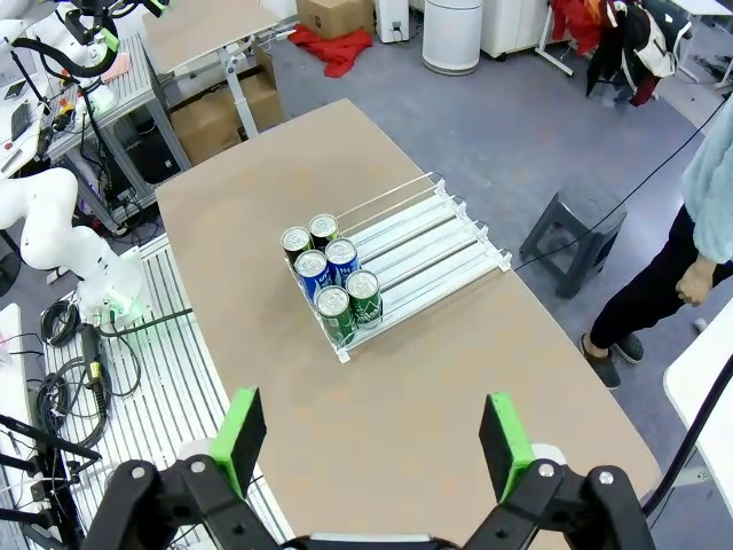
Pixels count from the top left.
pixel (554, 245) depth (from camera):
1.790 m
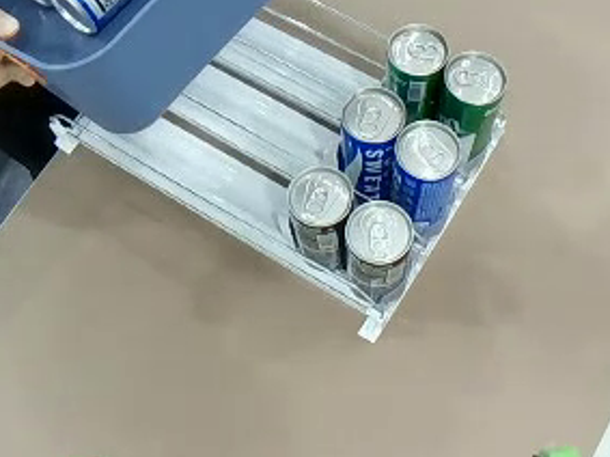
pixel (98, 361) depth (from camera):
0.691 m
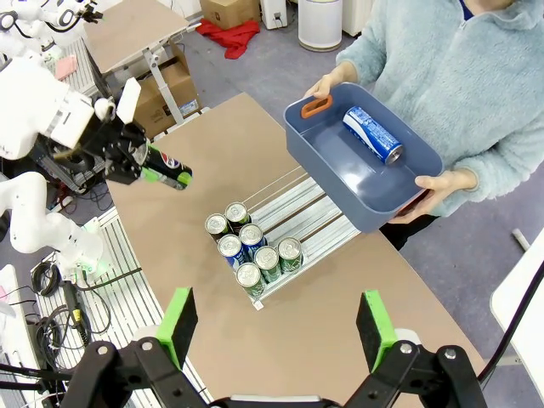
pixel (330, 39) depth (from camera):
2.337 m
